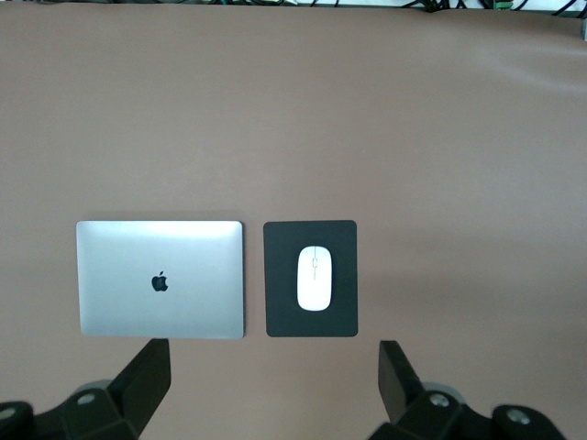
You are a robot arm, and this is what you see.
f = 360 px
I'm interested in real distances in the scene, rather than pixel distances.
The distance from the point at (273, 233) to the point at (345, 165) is 172 millimeters.
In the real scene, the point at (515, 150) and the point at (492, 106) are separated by 86 millimeters, point to point.
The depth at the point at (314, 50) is 609 millimeters.
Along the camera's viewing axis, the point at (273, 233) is 629 millimeters out.
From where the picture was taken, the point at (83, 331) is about 650 millimeters away.
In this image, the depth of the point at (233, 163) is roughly 626 millimeters.
